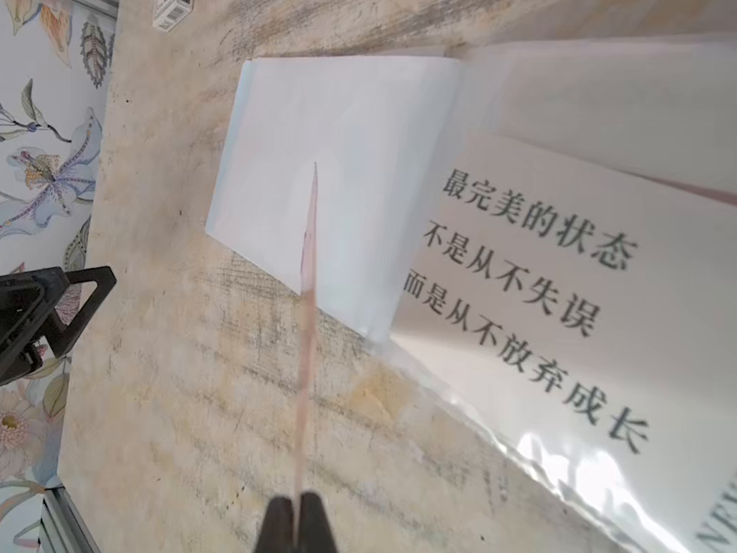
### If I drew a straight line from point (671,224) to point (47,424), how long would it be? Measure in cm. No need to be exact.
Approximately 84 centimetres

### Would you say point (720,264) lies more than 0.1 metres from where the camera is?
Yes

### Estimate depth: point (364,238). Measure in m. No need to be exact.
Approximately 0.28 metres

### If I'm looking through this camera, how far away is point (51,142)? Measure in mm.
Approximately 658 millimetres

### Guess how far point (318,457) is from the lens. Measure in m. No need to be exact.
Approximately 0.30 metres

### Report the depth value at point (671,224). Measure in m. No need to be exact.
Approximately 0.16 metres

